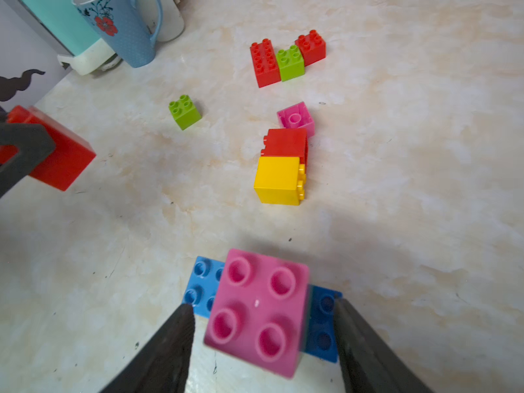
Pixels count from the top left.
Best lateral move for the gripper to line up with the green brick at pixel (x=185, y=113): left.
The position of the green brick at pixel (x=185, y=113), relative to the yellow brick at pixel (x=279, y=180) in the camera's left/right, up/down and forward/back directions, is 115 millimeters to the left, 84 millimeters up and 90 millimeters forward.
the depth move for the pink brick at pixel (x=257, y=313) to reach the green brick at pixel (x=185, y=113), relative to the camera, is farther
In this shot, the vertical image direction of the pink brick at pixel (x=257, y=313) with respect to the green brick at pixel (x=185, y=113) is down.
